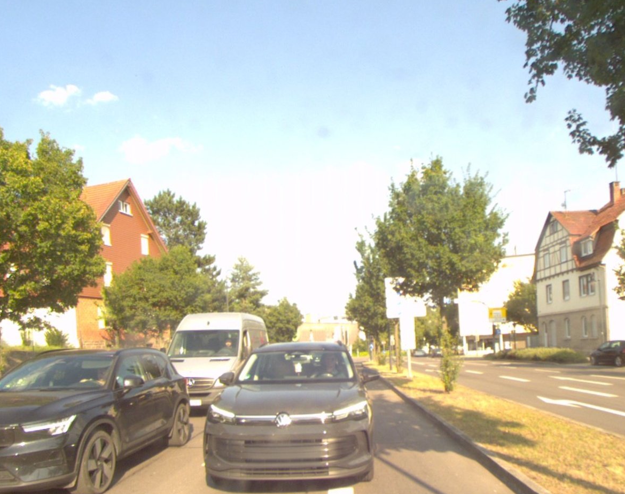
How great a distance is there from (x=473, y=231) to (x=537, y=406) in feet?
15.0

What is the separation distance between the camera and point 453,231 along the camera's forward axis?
11.6 meters

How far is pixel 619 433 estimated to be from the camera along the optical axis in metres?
7.58

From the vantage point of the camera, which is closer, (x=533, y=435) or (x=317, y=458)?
(x=317, y=458)

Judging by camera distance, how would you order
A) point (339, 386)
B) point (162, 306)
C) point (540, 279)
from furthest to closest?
point (540, 279) → point (162, 306) → point (339, 386)

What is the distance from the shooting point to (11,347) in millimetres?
26256

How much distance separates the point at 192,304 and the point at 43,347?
35.2 ft

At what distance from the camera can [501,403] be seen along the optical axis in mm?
11284

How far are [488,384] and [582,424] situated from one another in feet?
31.0

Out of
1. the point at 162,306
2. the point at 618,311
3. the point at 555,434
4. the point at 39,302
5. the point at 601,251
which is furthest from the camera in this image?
the point at 601,251

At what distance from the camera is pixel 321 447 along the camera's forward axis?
14.3 feet

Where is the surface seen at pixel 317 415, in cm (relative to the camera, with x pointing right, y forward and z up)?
(6, 464, -167)

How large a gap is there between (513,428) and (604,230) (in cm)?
3153

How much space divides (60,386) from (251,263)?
47917 mm

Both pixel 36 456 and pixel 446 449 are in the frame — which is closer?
pixel 36 456

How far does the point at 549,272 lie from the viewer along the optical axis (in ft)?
132

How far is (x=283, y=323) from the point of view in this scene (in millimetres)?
48851

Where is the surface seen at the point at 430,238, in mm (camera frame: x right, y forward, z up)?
(3288, 13563, 183)

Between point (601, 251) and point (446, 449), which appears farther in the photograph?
point (601, 251)

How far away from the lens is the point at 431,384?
56.9 feet

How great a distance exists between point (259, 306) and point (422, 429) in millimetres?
44290

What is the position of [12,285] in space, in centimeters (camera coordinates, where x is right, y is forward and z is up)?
(-1049, 1773, -143)

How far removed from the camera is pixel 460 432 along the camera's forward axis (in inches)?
305
